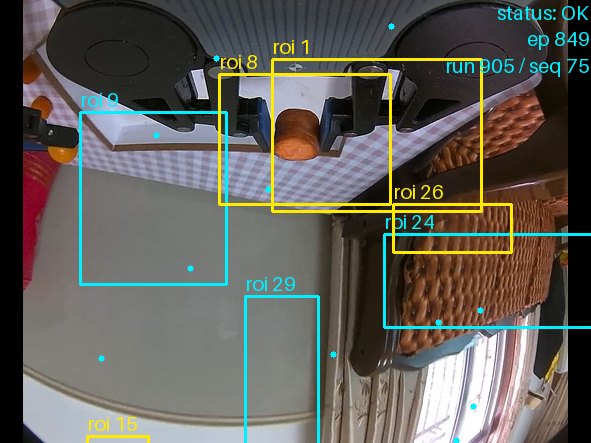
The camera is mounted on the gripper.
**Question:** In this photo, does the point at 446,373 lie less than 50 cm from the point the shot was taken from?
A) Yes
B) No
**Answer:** B)

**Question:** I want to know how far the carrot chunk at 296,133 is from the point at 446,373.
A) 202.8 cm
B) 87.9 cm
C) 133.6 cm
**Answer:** C)

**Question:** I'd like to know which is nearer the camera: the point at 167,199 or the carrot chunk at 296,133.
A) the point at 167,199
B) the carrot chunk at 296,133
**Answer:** B)

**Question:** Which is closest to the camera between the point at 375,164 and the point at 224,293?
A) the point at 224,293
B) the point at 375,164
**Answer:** B)

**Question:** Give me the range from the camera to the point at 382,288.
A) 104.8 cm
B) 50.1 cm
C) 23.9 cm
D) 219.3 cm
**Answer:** B)

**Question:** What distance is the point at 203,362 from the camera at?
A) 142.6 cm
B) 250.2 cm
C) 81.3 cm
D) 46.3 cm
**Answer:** D)

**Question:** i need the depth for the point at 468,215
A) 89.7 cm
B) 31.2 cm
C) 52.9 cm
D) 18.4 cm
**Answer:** C)

